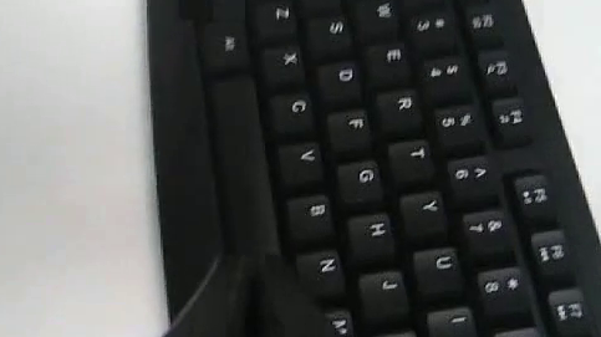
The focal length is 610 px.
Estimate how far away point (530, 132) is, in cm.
21.6
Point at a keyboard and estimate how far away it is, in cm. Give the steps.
Position in the image: (357, 123)
Opposite edges: (160, 220), (577, 176)
Size in the image = sqrt((577 - 160)^2 + (220 - 176)^2) = 419 px
Real size ≈ 14.4 cm
Depth = focal length * real size / size in the image = 610 * 14.4 / 419 = 21.0 cm
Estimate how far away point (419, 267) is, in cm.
19.9
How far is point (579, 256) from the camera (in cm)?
20.3
